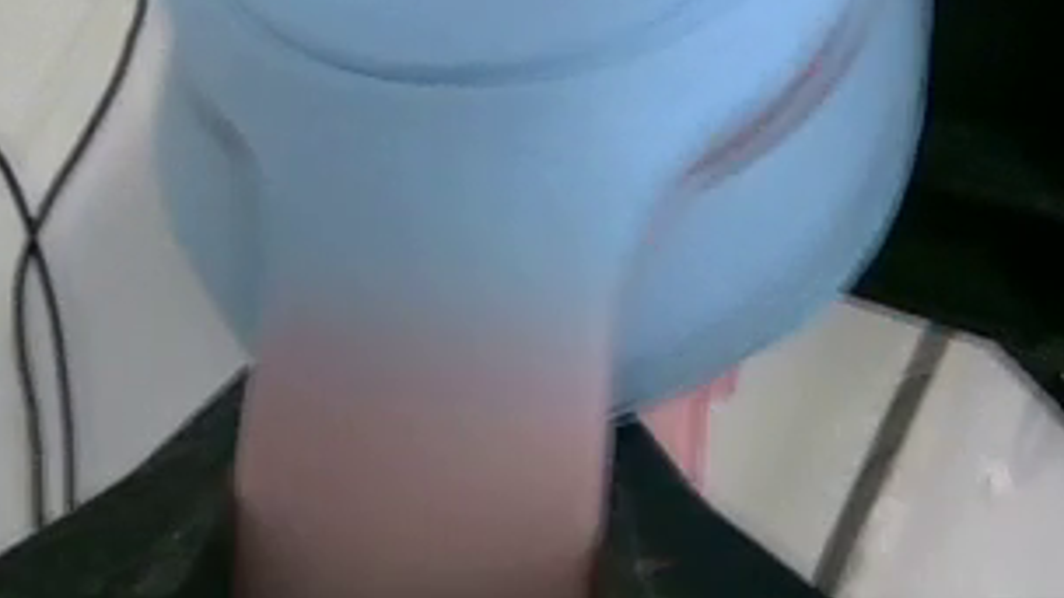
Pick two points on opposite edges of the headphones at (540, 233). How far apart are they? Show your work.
Actual size ≈ 6.9 cm
Edge pixels: (171, 208), (869, 256)
Apparent size = √((869 - 171)² + (256 - 208)²) = 700 px
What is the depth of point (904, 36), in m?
0.134
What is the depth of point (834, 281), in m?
0.135
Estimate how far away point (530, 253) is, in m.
0.113
